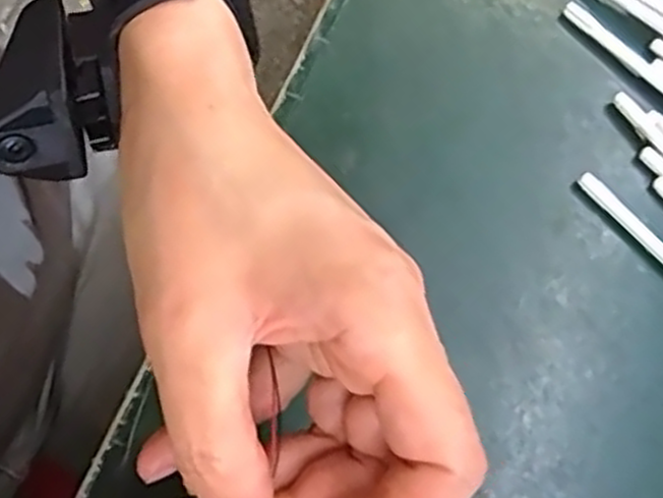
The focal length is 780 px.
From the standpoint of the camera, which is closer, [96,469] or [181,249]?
[181,249]

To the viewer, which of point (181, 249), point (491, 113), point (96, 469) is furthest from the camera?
point (491, 113)

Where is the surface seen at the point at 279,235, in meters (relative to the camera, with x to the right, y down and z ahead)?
(-0.013, -0.004, 0.184)

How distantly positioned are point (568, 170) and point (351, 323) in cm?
16.2

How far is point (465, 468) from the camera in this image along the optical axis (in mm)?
180

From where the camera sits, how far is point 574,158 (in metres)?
0.31

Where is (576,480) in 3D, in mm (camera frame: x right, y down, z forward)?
(81, 76, 276)

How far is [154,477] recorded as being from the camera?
8.49 inches

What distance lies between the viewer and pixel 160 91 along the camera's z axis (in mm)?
200

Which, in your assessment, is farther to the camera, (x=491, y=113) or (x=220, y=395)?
(x=491, y=113)

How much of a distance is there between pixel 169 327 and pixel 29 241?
0.20 meters

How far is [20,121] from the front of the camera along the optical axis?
0.726ft

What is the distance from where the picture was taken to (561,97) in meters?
0.32

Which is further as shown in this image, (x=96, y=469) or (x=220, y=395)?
(x=96, y=469)

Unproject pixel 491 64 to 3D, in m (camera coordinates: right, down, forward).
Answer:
(0.065, -0.076, 0.319)

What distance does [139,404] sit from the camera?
0.26 meters

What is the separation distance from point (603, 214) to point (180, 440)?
0.19 m

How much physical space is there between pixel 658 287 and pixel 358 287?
164mm

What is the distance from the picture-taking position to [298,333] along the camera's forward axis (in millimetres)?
188

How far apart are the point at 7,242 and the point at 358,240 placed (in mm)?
228

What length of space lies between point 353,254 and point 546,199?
14.5cm

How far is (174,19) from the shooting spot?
0.21 metres

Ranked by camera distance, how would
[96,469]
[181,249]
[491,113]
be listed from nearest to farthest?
[181,249], [96,469], [491,113]
